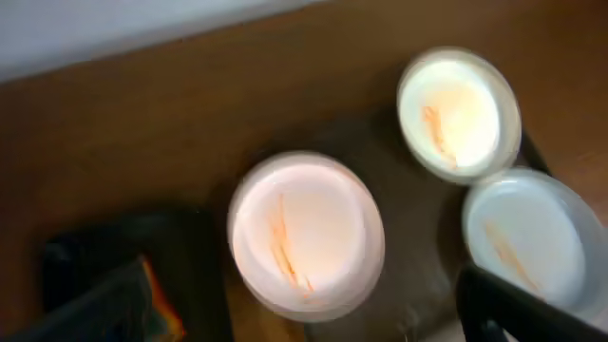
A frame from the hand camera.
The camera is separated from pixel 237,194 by forty-one centimetres.
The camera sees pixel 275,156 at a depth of forty-three centimetres.
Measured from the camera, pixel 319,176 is forty-one centimetres away.
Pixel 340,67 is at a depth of forty-eight centimetres.
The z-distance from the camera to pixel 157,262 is thirty-seven centimetres.
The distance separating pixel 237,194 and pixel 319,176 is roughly eleven centimetres.
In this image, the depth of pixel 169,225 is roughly thirty-nine centimetres.
